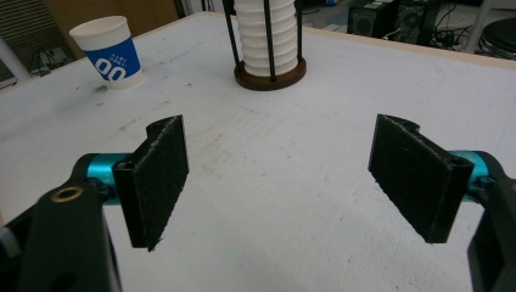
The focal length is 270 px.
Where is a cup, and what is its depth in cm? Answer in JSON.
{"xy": [101, 35], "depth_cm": 37.0}
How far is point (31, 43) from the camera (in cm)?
184.8
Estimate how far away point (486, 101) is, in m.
0.284
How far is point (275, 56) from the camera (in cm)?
34.3
